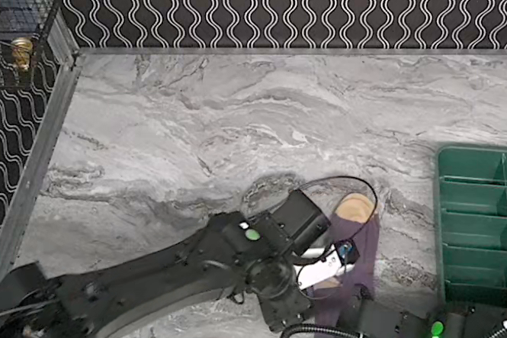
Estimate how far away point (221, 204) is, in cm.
100.0
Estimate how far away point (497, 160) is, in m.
0.974
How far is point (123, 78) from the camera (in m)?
1.189
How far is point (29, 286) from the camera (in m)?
0.450
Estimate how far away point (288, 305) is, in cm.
74.5
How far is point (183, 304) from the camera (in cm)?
54.7
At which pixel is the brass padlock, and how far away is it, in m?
(21, 45), 0.837 m
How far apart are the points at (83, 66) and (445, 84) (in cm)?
76.9
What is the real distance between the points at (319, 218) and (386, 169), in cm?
38.6
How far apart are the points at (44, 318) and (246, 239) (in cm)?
20.7
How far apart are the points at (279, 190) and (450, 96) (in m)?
0.406
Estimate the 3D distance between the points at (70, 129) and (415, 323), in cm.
77.0
